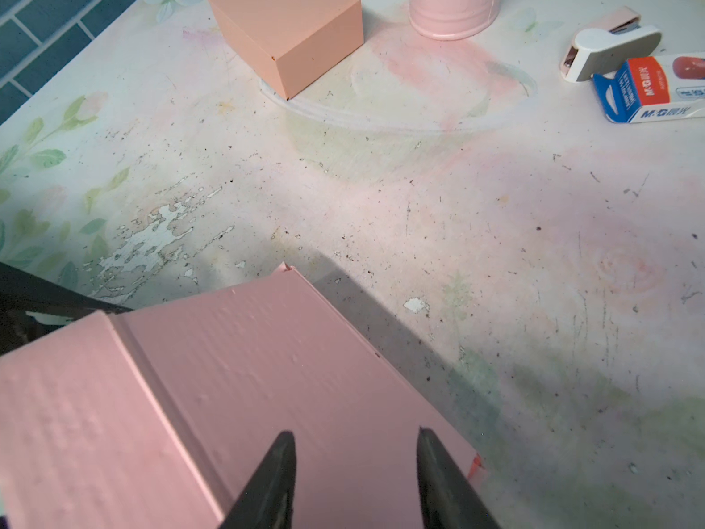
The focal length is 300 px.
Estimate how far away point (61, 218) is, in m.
0.316
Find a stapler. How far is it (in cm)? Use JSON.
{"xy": [613, 40], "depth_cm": 23.9}
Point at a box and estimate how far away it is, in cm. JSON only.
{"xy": [291, 34], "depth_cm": 28.8}
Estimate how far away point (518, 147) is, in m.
0.252
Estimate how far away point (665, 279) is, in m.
0.199
